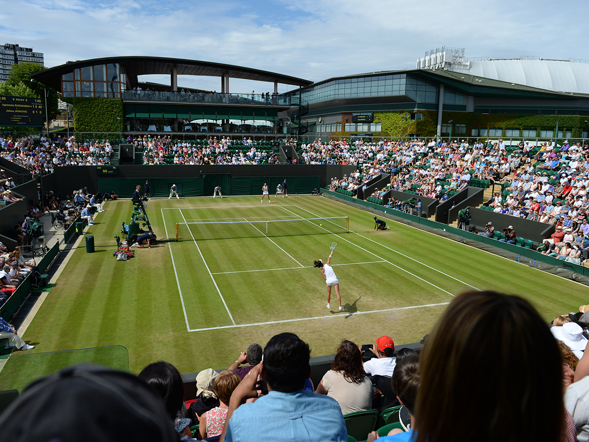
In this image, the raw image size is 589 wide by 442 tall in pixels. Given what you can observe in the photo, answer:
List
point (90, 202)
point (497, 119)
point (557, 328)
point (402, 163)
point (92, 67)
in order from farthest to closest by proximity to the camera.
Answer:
point (497, 119) > point (92, 67) > point (402, 163) > point (90, 202) > point (557, 328)

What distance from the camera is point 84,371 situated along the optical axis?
3.44 ft

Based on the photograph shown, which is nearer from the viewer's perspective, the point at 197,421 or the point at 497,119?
the point at 197,421

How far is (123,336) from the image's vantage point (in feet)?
40.2

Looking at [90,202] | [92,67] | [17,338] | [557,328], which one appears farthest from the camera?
[92,67]

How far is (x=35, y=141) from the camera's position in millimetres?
40637

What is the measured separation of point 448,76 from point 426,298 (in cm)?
5324

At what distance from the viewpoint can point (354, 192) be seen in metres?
40.8

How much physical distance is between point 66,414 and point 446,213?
102ft

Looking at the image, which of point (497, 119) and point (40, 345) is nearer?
point (40, 345)

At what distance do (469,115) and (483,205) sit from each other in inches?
1505

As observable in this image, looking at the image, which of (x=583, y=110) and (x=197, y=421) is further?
(x=583, y=110)

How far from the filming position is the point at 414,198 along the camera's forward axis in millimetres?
33187

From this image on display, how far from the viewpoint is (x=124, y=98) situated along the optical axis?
2110 inches

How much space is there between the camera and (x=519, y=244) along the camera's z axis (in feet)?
74.9

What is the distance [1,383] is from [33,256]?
40.9 ft

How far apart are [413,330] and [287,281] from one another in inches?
237

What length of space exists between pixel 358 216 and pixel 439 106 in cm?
3513

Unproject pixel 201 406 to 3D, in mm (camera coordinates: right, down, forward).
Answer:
(-1383, 2749, 6209)

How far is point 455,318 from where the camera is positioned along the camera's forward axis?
5.23 ft

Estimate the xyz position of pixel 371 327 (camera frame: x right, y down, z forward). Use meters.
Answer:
(2.46, 3.39, 13.47)

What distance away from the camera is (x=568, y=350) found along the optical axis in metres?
6.40

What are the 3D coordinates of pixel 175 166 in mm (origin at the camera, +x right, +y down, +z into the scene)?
(-12307, -5694, 43293)
